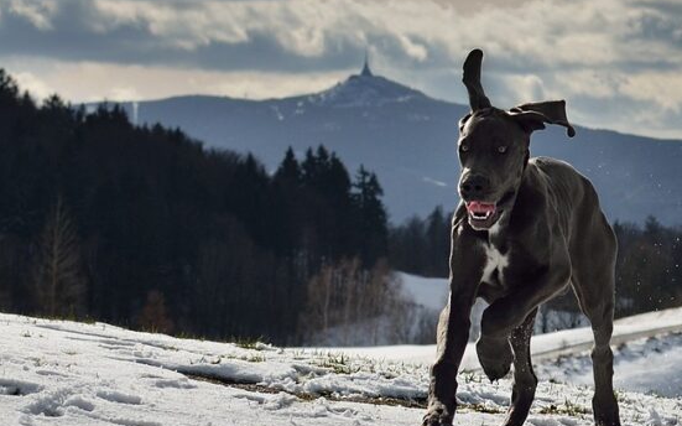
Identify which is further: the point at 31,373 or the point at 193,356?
the point at 193,356

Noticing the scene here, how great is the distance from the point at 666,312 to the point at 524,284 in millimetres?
49308

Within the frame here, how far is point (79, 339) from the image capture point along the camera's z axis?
1396cm

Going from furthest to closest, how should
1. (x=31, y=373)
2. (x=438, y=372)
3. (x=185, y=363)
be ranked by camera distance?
1. (x=185, y=363)
2. (x=31, y=373)
3. (x=438, y=372)

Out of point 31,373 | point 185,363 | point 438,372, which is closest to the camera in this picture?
point 438,372

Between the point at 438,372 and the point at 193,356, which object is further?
the point at 193,356

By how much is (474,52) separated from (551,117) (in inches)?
32.5

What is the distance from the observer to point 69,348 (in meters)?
12.7

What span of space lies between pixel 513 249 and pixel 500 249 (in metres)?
0.09

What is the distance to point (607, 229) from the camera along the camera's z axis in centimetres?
1091

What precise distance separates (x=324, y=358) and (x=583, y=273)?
577cm

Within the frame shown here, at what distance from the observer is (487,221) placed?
29.1 feet

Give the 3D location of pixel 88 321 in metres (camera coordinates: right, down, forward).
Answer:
(-3.99, 1.71, 19.26)

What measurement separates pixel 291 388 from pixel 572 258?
10.8ft

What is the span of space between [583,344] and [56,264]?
39.5 m

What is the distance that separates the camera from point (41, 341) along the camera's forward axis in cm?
1292

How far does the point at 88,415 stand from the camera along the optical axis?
956 cm

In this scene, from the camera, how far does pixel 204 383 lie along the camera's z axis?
1164 cm

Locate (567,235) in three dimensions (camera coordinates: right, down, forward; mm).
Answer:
(1907, 193, 10221)

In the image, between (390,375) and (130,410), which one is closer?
(130,410)

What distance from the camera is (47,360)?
11489 millimetres

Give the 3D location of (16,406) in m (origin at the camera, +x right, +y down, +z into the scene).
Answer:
(-2.54, 1.52, 9.56)

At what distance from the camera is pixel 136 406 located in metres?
10.0
